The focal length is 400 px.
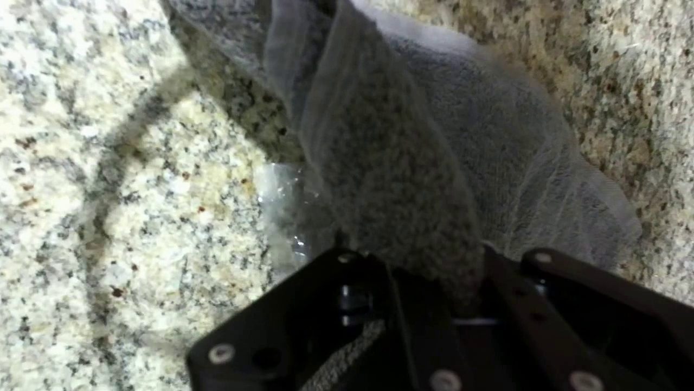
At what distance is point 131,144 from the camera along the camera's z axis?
20.5 centimetres

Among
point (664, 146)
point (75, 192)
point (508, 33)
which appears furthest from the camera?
point (664, 146)

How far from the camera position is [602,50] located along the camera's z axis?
30.8 cm

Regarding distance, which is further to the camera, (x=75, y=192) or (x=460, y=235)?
(x=75, y=192)

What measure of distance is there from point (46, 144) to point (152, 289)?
89 mm

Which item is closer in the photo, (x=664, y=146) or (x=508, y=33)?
(x=508, y=33)

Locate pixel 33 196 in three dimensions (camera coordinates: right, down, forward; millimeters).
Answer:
(-154, 0, 194)

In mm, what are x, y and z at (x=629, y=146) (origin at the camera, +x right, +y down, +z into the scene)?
(236, -42, 336)

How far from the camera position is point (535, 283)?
0.382ft

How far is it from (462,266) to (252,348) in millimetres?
59

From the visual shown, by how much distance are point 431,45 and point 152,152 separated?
6.73 inches

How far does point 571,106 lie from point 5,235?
367 mm

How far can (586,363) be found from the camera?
0.073 metres

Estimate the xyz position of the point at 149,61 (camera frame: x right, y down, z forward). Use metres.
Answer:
(-0.102, -0.069, 0.202)

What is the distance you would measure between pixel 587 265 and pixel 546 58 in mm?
221

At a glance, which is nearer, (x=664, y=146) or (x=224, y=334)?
(x=224, y=334)

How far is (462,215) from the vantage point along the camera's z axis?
0.112m

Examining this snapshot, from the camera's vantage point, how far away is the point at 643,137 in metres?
0.339

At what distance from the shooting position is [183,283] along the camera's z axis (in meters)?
0.225

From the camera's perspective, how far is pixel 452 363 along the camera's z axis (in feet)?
0.239

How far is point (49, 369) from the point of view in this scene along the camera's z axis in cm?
20.8

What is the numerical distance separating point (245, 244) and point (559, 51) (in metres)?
0.262

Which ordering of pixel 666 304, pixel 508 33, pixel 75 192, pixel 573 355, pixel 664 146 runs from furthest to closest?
1. pixel 664 146
2. pixel 508 33
3. pixel 75 192
4. pixel 666 304
5. pixel 573 355
